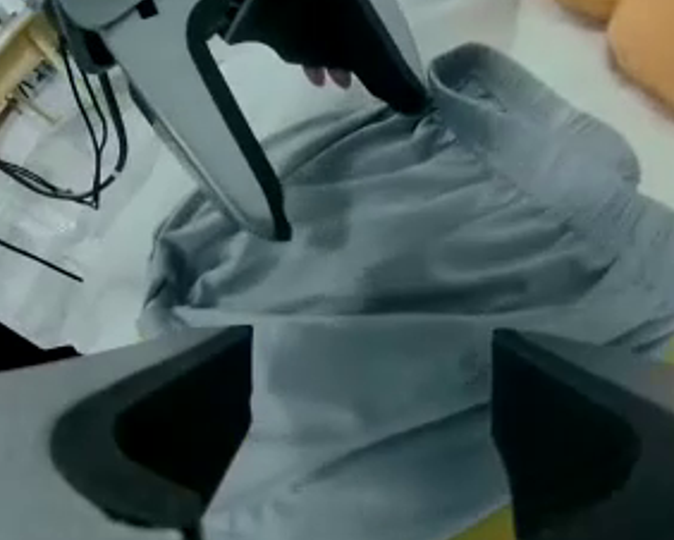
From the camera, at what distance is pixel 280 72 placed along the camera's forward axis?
0.948ft

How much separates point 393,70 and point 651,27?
0.162 m

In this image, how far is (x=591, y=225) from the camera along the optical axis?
124mm

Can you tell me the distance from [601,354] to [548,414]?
1.6 cm

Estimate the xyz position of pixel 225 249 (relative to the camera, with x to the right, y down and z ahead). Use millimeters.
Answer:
(-66, -10, 213)

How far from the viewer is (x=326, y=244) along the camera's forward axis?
0.515ft

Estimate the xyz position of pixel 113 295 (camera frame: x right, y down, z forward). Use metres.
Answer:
(-0.195, 0.030, 0.304)

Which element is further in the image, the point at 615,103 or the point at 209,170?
the point at 615,103

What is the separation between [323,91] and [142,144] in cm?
84.4

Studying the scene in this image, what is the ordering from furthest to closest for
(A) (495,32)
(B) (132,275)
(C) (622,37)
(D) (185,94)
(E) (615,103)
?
1. (B) (132,275)
2. (A) (495,32)
3. (E) (615,103)
4. (C) (622,37)
5. (D) (185,94)

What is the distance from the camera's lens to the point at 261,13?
0.139 metres

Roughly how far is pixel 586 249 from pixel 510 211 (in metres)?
0.035

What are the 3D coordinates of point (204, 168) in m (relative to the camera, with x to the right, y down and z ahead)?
(-0.042, -0.030, 0.108)

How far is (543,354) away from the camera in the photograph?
0.237ft

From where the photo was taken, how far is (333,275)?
0.501 feet

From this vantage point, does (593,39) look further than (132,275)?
No

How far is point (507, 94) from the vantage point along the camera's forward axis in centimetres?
17.3

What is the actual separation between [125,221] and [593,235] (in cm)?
38.8

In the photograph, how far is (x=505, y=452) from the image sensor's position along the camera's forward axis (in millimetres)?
87

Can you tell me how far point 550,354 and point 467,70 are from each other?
0.180 meters

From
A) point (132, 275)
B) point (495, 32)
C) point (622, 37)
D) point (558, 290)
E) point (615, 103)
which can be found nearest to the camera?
point (558, 290)

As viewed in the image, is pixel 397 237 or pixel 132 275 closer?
pixel 397 237

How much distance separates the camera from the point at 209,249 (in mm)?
217
